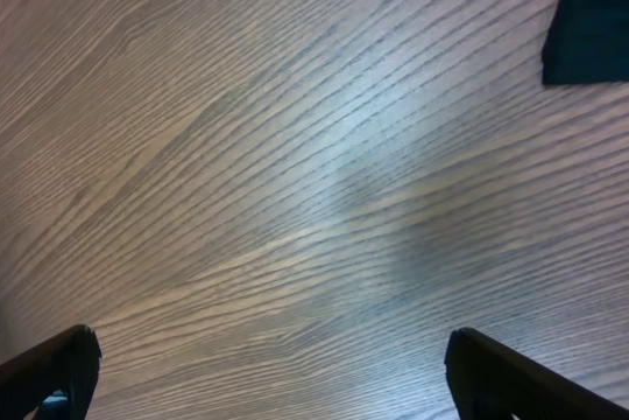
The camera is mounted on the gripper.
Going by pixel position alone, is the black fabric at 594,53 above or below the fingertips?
The black fabric at 594,53 appears above the fingertips in the image.
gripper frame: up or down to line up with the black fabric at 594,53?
You'd move up.
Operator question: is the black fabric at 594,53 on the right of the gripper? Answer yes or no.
yes
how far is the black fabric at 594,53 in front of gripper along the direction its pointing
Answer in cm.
16.2 cm ahead.
